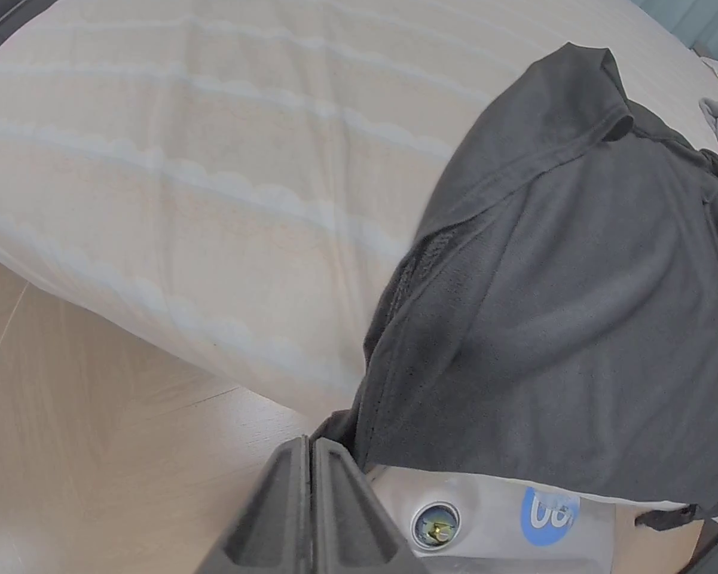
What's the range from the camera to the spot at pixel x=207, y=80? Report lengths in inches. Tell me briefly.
Measured from the camera, the spot at pixel x=207, y=80 is 7.0 in away.
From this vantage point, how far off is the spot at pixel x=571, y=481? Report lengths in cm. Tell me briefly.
Seen from the camera, the spot at pixel x=571, y=481 lies at a depth of 13.7 cm.
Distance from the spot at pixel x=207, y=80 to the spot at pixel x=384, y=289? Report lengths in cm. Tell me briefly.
Between the spot at pixel x=384, y=289 and the spot at pixel x=207, y=80, the distance is 19.0 cm.
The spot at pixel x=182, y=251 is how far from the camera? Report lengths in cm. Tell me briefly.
The distance from the camera to the spot at pixel x=182, y=251 is 14.4 cm.
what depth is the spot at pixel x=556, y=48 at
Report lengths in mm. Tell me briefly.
The distance from the camera to the spot at pixel x=556, y=48 is 273 mm.
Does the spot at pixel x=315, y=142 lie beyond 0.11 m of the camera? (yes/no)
Yes
